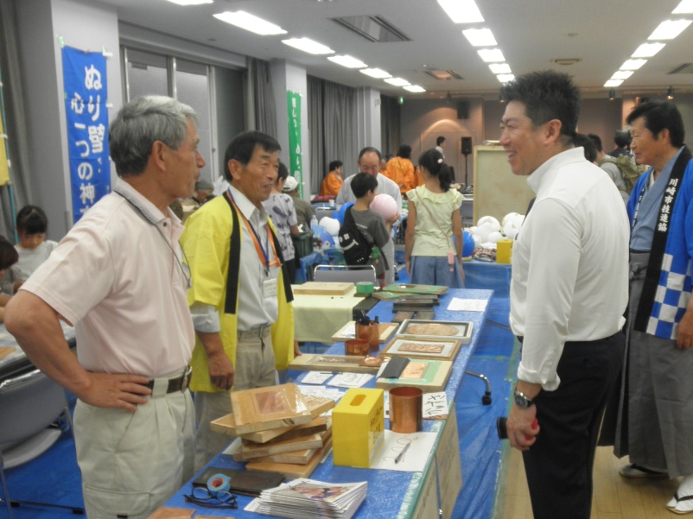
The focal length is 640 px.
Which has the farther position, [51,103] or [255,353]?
[51,103]

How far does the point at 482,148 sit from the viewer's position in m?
6.34

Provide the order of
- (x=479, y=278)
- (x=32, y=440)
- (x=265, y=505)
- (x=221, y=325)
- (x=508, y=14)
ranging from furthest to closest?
(x=508, y=14)
(x=479, y=278)
(x=32, y=440)
(x=221, y=325)
(x=265, y=505)

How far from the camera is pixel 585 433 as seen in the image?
1.81 meters

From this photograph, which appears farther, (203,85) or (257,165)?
(203,85)

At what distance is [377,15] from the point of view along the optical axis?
6.72 metres

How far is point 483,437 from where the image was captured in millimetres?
3539

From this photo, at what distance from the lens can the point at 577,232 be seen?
162 centimetres

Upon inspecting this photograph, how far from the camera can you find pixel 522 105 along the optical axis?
1.81 metres

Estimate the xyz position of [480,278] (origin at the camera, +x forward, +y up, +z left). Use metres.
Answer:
(5.38, -0.16, -1.14)

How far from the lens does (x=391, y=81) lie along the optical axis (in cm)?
1353

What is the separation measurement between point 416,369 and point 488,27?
630cm

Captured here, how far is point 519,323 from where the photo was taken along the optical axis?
1.87 metres

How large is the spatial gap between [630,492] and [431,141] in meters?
17.0

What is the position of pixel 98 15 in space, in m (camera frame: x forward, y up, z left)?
(5.92, 2.21, 2.24)

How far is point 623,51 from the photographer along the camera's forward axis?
9.65 meters

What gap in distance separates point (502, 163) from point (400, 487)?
211 inches

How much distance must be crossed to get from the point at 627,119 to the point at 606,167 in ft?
7.78

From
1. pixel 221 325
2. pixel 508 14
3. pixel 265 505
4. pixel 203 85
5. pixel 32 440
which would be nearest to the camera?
pixel 265 505

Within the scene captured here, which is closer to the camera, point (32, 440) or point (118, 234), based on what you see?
point (118, 234)

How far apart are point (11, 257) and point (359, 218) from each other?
2319mm

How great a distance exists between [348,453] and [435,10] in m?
5.81

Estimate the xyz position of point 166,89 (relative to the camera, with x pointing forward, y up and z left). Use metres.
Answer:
(8.16, 2.13, 2.25)
